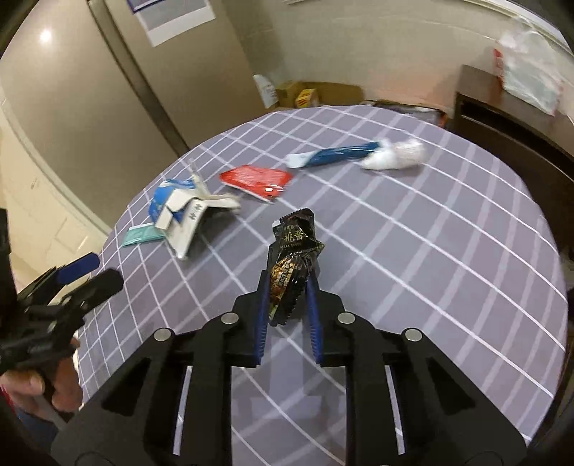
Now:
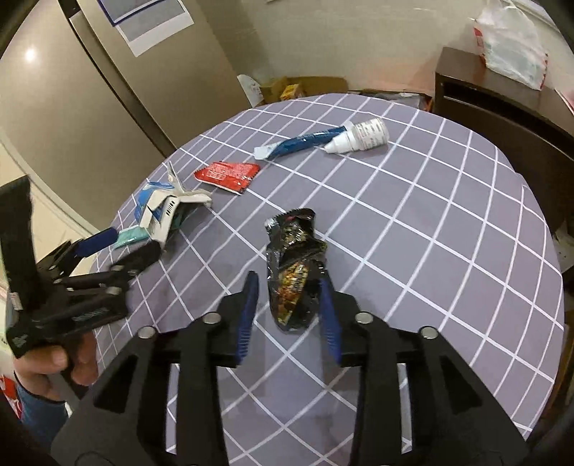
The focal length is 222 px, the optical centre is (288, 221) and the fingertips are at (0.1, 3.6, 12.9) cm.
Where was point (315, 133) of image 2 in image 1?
[353, 146]
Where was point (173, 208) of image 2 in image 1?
[199, 213]
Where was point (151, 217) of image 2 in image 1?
[170, 218]
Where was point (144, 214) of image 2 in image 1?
[162, 214]
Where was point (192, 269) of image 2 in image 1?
[215, 276]
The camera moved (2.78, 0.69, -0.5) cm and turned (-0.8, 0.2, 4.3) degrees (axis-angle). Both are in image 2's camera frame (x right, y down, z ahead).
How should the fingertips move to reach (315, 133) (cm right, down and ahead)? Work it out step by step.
Match in image 1: (353, 146)
Lens distortion: small
Corrected for the turn = (353, 146) rotated by (0.8, -0.2, -4.3) degrees = (347, 138)
Disparity in x = 347 - 315 = 32 px
Pixels from centre = 347 - 288 = 59 px
Depth = (focal length × move right - pixels from centre × move ahead) / disparity = (222 × 2.78 - 59 × (-0.5)) / 32 = (617.16 - (-29.5)) / 32 = 646.66 / 32 = 20.2 cm
Right of the camera ≈ 2.6 cm
Down from the camera ≈ -8.5 cm
From the fingertips = (right, down, depth) - fingertips = (2.6, -8.5, 20.2) - (0.1, 3.6, 12.9) = (2.5, -12.1, 7.3) cm
Is that point where the fingertips would close? no
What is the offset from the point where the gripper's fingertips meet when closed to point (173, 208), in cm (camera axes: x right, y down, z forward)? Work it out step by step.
Match in image 1: (199, 213)
Lens distortion: too large to triangulate
Depth by eye ≈ 17.7 cm
Right of the camera ≈ -10.1 cm
Down from the camera ≈ -1.1 cm
From the fingertips = (right, down, depth) - fingertips = (-10.1, -1.1, 17.7) - (0.1, 3.6, 12.9) = (-10.2, -4.7, 4.8) cm
Is that point where the fingertips would close? no
